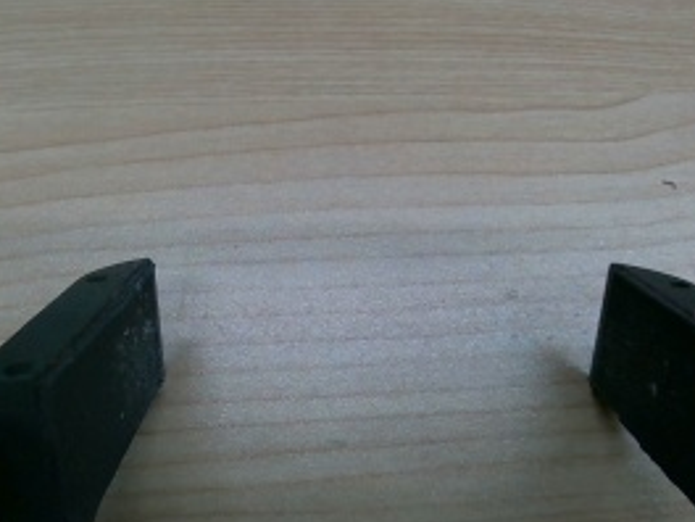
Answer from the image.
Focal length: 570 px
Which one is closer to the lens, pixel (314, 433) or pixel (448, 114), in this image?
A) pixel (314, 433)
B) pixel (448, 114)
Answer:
A)
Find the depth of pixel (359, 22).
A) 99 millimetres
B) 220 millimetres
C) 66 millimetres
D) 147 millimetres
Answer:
D)
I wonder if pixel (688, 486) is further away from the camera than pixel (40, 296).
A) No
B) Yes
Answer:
A)
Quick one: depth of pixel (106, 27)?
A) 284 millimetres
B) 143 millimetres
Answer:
B)
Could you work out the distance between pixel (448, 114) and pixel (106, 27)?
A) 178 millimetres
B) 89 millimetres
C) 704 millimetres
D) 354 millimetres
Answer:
B)
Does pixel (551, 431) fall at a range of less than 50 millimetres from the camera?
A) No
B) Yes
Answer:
A)
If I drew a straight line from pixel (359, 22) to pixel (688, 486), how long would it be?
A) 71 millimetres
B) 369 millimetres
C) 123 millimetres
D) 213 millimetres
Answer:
C)
